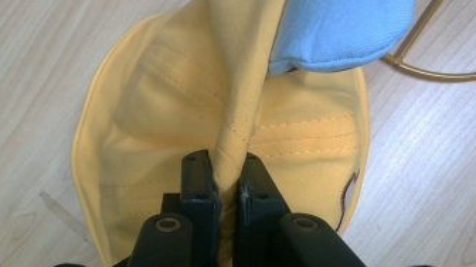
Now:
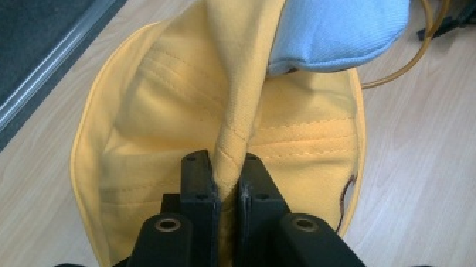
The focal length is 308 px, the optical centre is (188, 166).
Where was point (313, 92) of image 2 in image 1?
moved
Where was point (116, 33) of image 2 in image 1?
out of view
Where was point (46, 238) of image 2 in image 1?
[12, 146]
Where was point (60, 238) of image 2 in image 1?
[32, 149]
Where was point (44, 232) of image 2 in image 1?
[10, 138]
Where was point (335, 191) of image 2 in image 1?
moved
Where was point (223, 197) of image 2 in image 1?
moved
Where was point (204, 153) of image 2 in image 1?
moved
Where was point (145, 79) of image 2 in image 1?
moved
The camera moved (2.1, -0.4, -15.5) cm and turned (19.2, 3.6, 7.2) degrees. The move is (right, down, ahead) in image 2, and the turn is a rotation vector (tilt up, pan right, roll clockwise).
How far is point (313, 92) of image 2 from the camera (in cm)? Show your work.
Match in image 1: it moved, so can't triangulate
Depth by eye ≈ 12.8 cm
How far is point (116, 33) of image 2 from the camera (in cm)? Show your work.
Match in image 1: out of view, so can't triangulate
Depth by eye ≈ 50.4 cm
